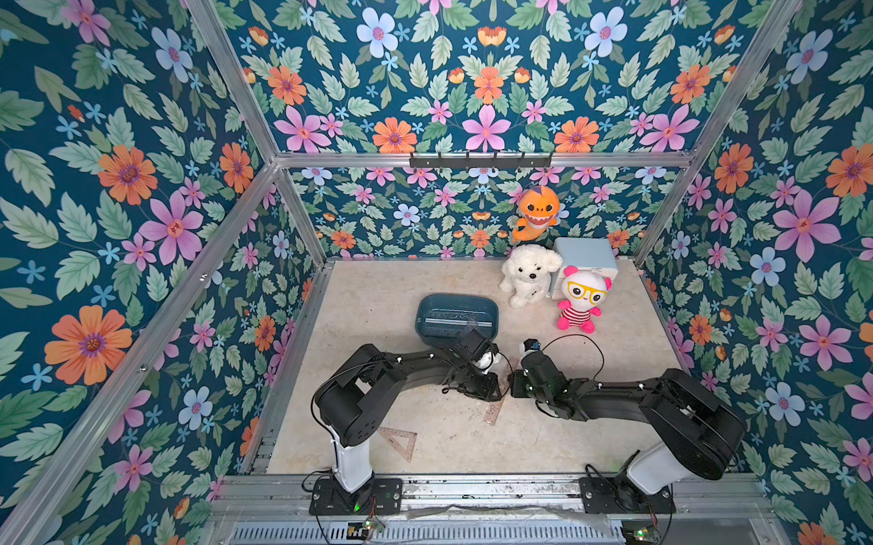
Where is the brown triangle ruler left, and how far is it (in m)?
(388, 433), 0.847 m
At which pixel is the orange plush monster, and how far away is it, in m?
(539, 206), 0.986 m
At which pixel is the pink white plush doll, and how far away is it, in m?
(585, 292), 0.943 m
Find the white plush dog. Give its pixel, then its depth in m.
(527, 269), 0.967 m
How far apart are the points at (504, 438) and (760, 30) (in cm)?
109.4
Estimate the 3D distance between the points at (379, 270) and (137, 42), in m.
0.778
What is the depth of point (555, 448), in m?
0.823
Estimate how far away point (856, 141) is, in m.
0.580
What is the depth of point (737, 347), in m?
0.840
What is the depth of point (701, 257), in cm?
95.1
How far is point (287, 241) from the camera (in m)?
1.064
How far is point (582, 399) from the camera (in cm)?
63.4
